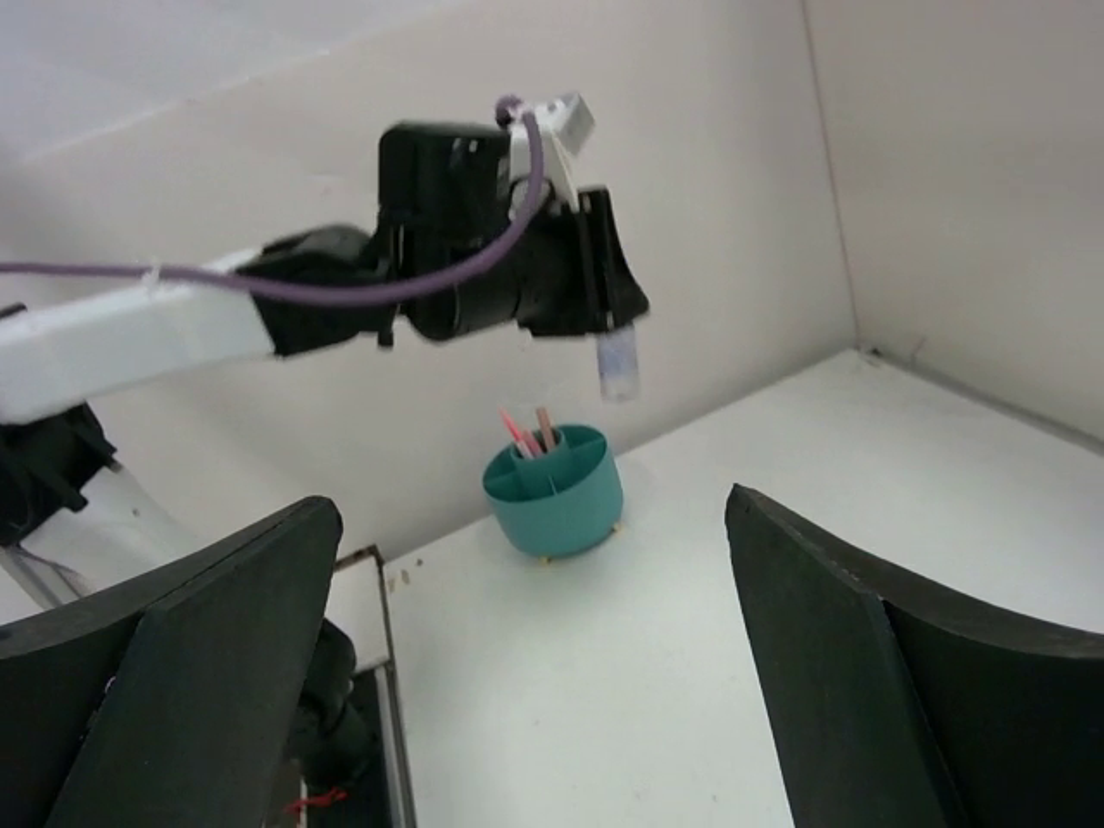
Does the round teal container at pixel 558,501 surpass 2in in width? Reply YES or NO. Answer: YES.
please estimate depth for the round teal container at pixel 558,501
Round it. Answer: The round teal container at pixel 558,501 sits about 0.69m away.
